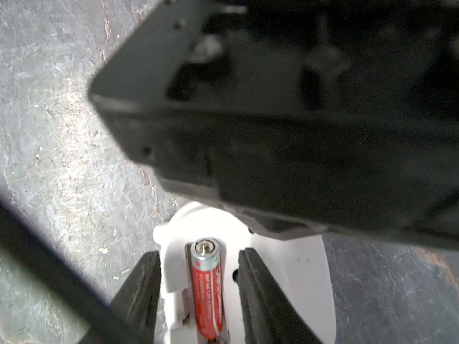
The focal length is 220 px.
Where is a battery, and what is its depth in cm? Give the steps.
Pixel: (205, 248)
Edges: (193, 291), (221, 289)
Apparent span = sqrt((221 - 193)^2 + (291 - 289)^2) = 28 px
Actual span ≈ 1.5 cm
Distance = focal length * actual span / apparent span = 220 * 1.5 / 28 = 11.8 cm
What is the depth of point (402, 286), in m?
0.156
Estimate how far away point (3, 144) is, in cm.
14.5
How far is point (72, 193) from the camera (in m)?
0.145
